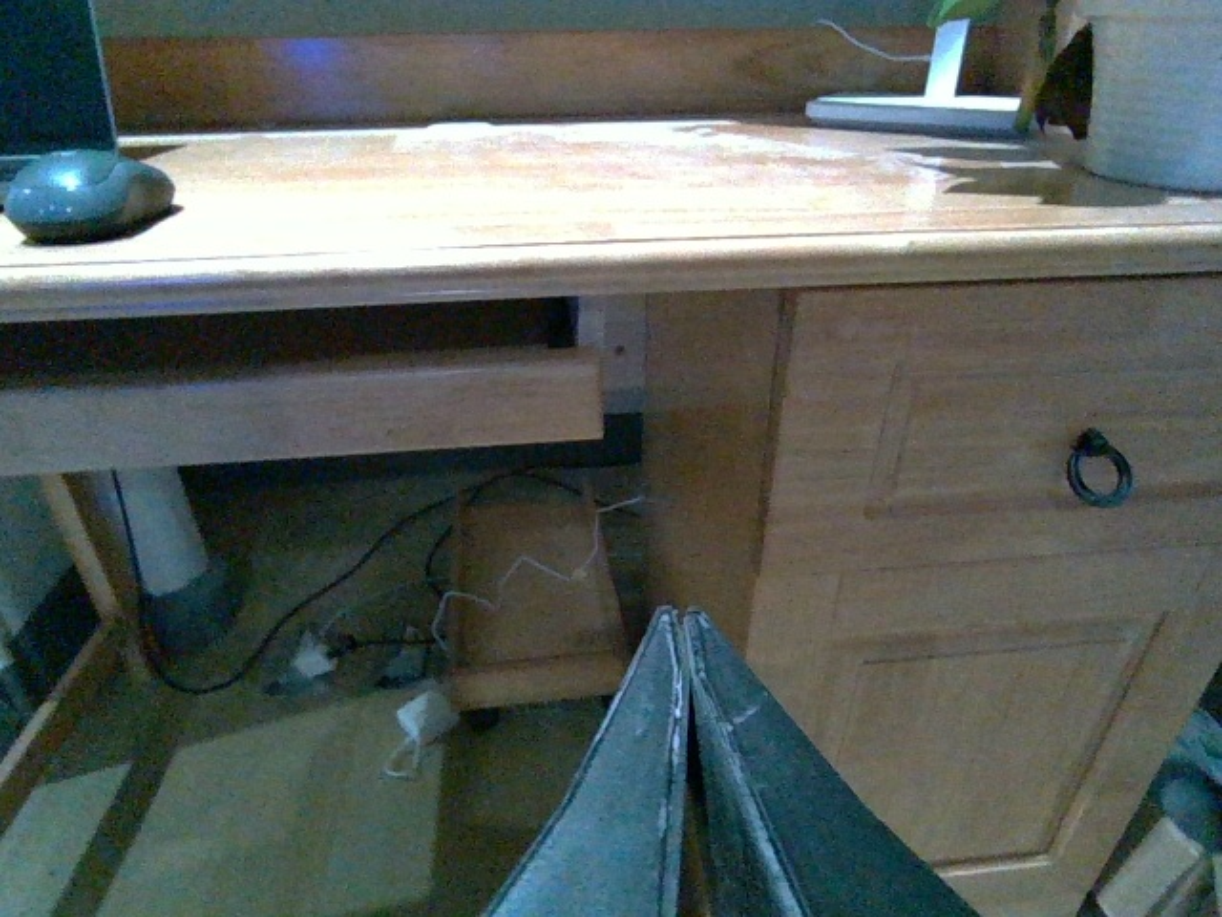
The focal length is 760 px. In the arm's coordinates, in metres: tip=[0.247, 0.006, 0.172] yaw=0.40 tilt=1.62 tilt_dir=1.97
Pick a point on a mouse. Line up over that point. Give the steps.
Mouse: at (73, 195)
Spot straight below the gripper: (670, 779)
Offset right in the image ≈ -0.270 m
Offset up in the image ≈ 0.307 m
Image right, in the arm's axes = (cos(yaw), sin(yaw)) = (cos(0.40), sin(0.40)) = (0.921, 0.389)
Image up, in the arm's axes = (-sin(yaw), cos(yaw)) = (-0.389, 0.921)
Move = offset right · image right + offset up · image up = -0.270 · (0.921, 0.389) + 0.307 · (-0.389, 0.921) = (-0.368, 0.178) m
New position = tip + move = (0.247, 0.006) + (-0.368, 0.178) = (-0.121, 0.184) m
Length of the move = √((-0.368)² + 0.178²) = 0.409 m
Lined up to begin with (within 0.02 m)? 0.409 ≥ 0.02, so no
